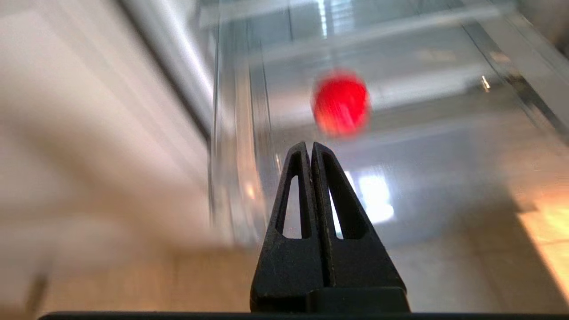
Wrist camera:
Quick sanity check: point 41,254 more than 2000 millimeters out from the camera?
nope
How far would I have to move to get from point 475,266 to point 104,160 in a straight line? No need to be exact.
approx. 1219 millimeters
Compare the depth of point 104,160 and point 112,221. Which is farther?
point 112,221
